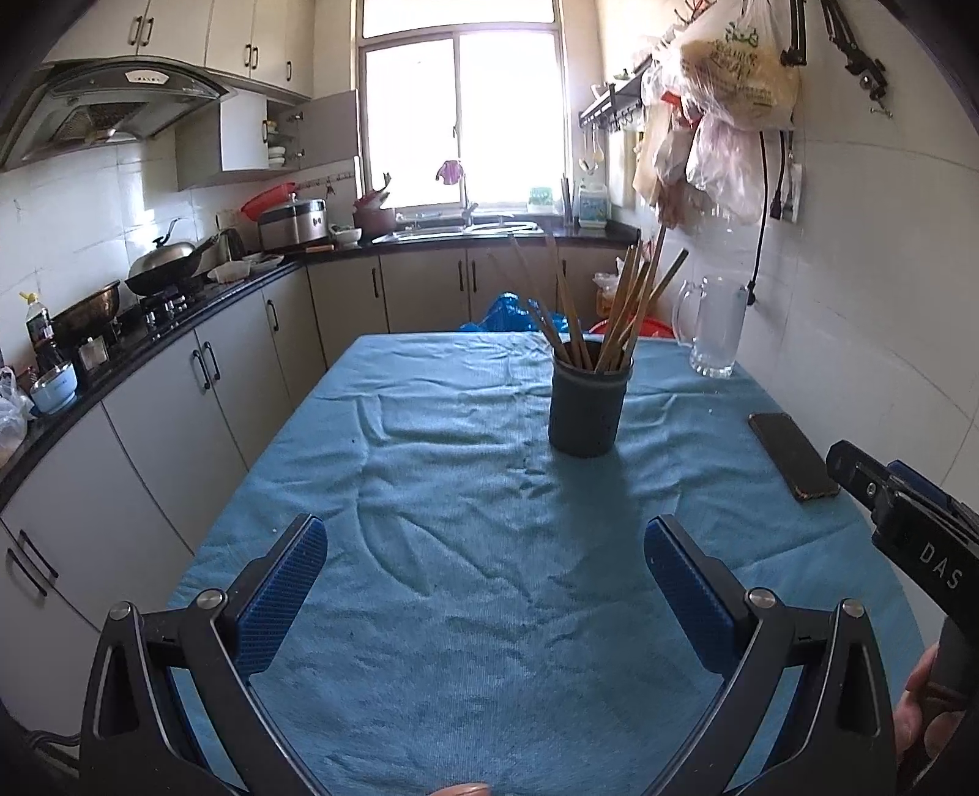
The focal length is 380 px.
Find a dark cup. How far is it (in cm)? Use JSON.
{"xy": [586, 401], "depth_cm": 34.7}
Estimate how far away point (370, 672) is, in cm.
19.7
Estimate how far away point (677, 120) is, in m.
0.651
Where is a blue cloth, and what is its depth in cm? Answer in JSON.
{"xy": [484, 626], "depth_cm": 23.1}
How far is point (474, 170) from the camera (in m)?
1.774
